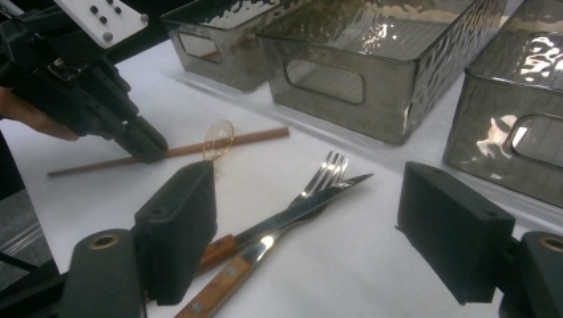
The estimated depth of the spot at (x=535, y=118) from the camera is 6.3 inches.
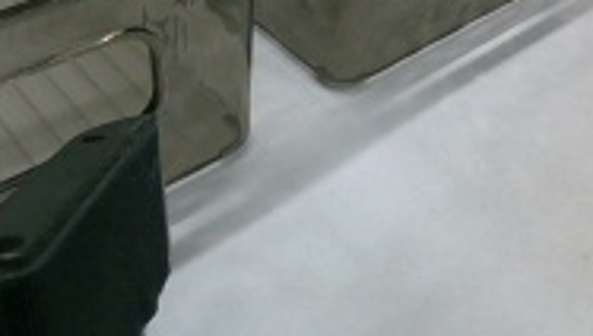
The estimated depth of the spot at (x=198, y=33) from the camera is 6.9 inches.
